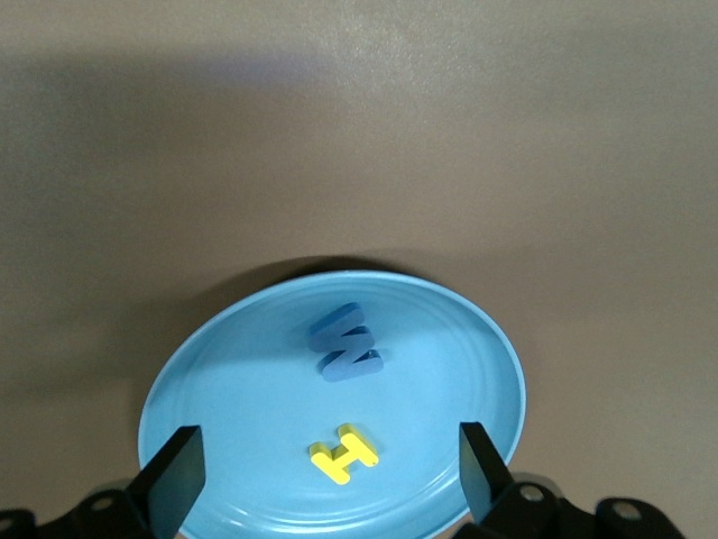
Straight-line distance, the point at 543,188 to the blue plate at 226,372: 18 cm.
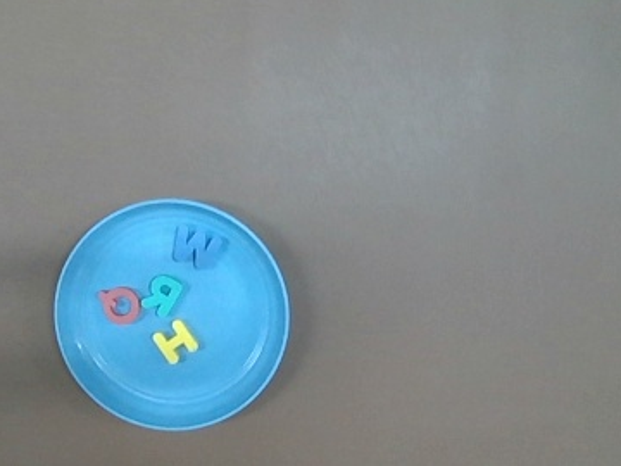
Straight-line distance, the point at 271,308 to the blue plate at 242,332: 3 cm.
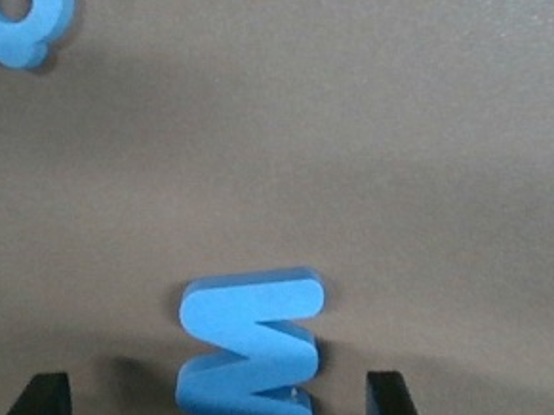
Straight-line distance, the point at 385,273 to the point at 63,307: 7 cm.
